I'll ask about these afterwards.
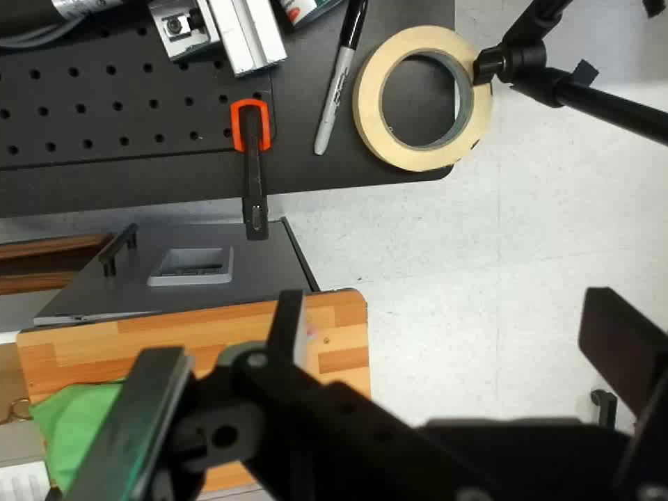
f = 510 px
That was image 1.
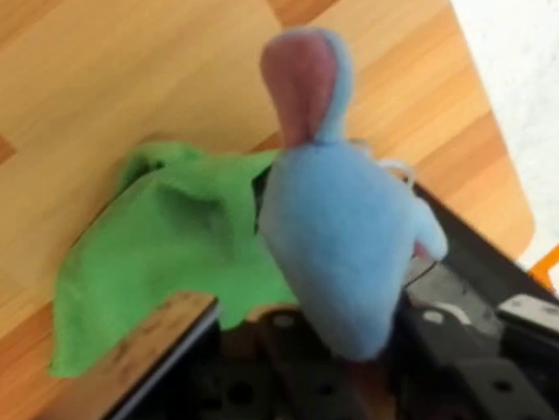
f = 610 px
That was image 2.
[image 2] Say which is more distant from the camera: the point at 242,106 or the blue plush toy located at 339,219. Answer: the point at 242,106
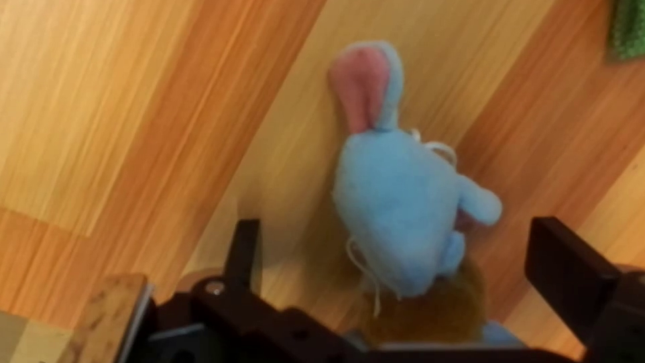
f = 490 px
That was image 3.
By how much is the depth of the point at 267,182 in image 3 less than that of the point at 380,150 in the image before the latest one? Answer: 0.114 metres
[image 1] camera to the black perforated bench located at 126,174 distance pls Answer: 0.555 metres
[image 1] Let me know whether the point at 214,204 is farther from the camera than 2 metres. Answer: no
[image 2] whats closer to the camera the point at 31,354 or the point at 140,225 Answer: the point at 140,225
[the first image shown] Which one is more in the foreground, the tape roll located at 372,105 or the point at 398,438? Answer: the point at 398,438
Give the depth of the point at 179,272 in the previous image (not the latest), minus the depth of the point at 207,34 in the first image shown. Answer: -0.267 metres
